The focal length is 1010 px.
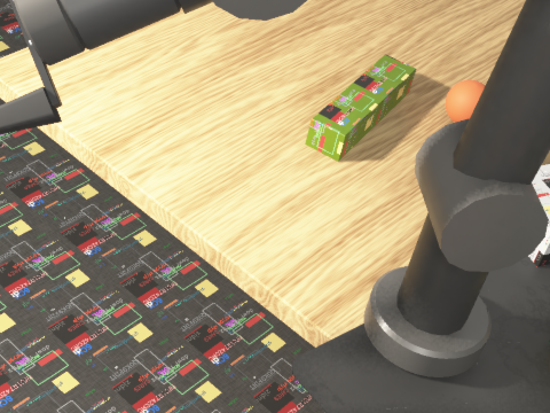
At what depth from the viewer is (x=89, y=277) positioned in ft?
6.663

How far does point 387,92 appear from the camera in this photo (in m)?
1.210

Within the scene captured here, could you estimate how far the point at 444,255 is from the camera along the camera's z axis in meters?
0.873

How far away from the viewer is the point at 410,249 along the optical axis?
1.068 metres

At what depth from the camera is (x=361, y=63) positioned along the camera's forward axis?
51.88 inches

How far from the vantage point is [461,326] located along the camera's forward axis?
93.8 cm

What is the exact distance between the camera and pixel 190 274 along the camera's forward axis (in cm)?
208.5

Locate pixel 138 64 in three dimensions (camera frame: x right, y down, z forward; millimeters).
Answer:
(-167, -173, 1231)

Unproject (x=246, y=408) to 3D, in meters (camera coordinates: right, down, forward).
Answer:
(-0.052, 0.373, 1.859)

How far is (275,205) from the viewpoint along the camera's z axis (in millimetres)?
1082

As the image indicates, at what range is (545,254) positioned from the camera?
1067 millimetres
